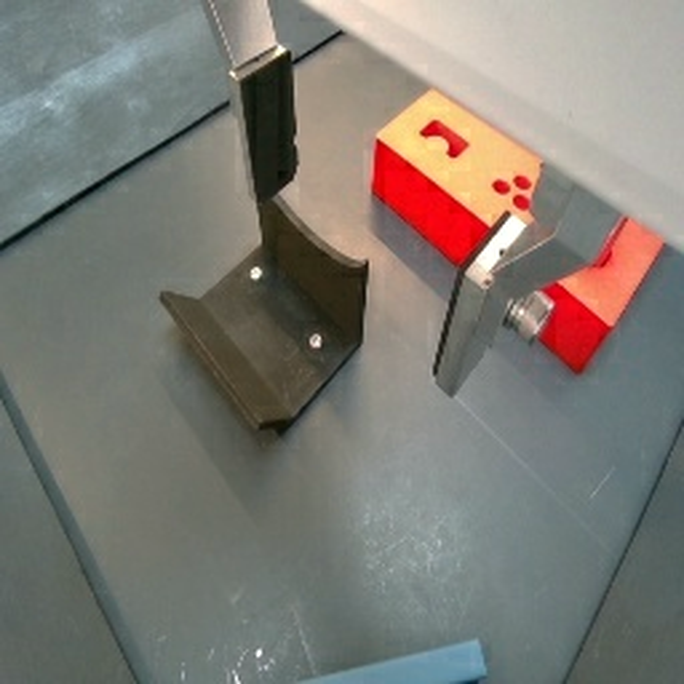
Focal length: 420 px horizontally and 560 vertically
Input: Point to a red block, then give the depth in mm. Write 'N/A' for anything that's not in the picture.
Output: (613, 289), 307 mm
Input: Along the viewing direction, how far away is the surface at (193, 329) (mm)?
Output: 308
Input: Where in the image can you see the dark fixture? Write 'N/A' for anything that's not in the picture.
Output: (268, 335)
